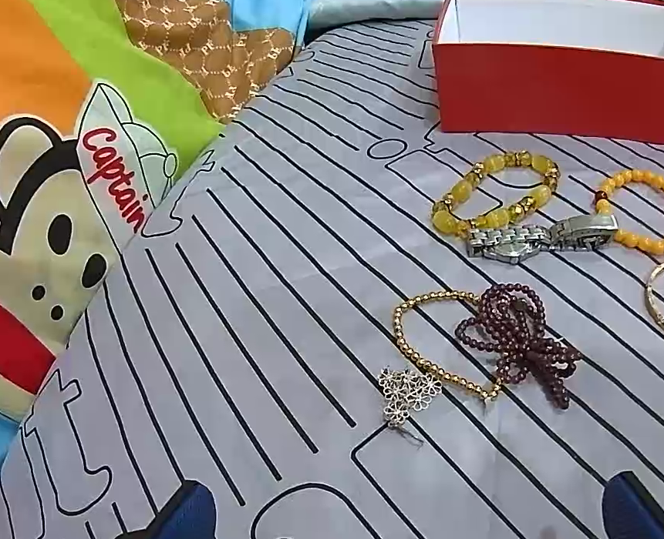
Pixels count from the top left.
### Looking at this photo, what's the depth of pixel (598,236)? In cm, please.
I'd say 20.9 centimeters.

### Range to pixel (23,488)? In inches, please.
Roughly 7.8 inches from the viewpoint.

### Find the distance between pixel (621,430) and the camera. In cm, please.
Its depth is about 14.9 centimeters.

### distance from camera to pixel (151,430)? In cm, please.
It's 20.5 centimeters away.

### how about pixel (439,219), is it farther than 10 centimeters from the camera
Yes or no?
Yes.

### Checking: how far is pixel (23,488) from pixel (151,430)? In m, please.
Roughly 0.093 meters.

